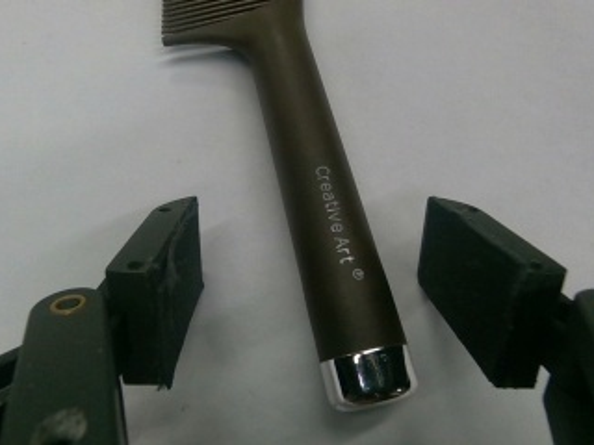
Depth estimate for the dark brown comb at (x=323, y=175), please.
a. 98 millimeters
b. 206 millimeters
a
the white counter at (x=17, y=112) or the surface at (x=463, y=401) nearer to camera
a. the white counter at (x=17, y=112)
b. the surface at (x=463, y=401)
b
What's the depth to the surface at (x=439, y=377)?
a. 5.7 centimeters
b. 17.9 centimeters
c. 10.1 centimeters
c
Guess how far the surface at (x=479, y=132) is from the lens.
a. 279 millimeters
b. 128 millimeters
b
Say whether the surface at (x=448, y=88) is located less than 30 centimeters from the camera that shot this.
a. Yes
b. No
a
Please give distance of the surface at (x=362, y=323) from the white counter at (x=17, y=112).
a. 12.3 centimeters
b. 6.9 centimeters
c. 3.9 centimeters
a
